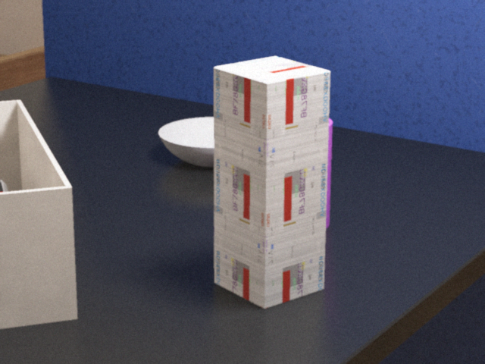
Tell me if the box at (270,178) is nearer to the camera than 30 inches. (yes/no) No
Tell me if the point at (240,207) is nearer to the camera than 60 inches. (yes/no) Yes
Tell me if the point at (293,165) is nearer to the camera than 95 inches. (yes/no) Yes
